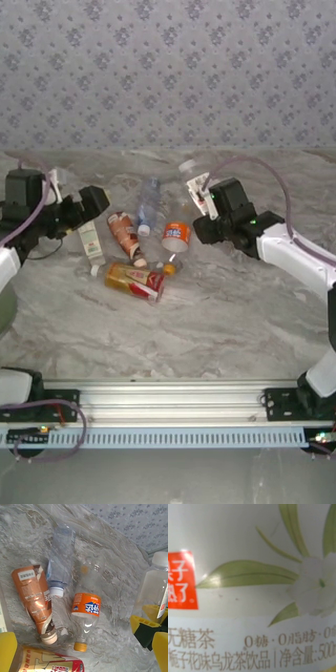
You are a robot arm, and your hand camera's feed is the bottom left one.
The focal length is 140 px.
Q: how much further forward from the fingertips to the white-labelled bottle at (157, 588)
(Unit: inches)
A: Estimated 7 inches.
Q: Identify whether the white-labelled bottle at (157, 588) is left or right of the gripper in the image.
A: Easy: right.
